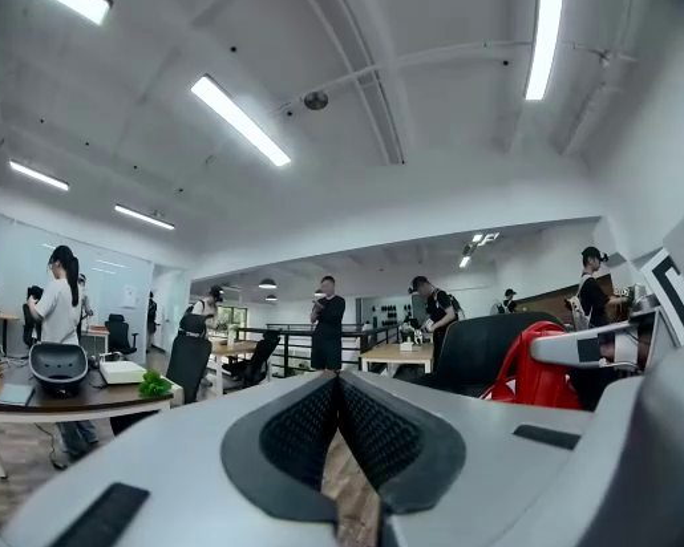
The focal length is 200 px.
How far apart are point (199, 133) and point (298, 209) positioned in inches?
80.00

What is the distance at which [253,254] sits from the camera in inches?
148.48

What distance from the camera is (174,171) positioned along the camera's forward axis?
285.1cm

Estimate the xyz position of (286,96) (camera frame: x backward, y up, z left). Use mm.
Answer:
(-1898, 2138, 672)

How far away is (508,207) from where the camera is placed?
6.770 feet

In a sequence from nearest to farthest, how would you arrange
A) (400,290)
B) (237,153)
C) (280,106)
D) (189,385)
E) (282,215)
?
(189,385), (280,106), (237,153), (282,215), (400,290)

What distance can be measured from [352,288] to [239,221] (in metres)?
3.607

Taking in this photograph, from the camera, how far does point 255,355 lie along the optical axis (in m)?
2.492

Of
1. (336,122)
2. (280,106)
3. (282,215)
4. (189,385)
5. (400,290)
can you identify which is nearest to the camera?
(189,385)

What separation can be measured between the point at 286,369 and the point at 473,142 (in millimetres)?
4533

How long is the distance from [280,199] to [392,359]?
343.4 cm

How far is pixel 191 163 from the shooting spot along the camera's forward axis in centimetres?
276.9

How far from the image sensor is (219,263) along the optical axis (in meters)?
4.237

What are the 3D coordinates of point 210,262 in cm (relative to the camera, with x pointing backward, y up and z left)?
(-442.8, 27.5, 323.6)

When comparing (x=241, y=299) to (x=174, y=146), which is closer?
(x=174, y=146)

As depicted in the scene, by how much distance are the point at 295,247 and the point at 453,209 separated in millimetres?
2485

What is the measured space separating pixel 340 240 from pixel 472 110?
8.343ft

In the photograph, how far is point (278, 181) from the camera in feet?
11.426

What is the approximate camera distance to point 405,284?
18.078 feet

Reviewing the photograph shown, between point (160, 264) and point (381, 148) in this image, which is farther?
point (160, 264)

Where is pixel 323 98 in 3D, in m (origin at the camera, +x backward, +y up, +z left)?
(-1.321, 1.423, 0.151)

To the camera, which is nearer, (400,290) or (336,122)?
(336,122)

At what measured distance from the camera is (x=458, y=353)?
17.24 inches
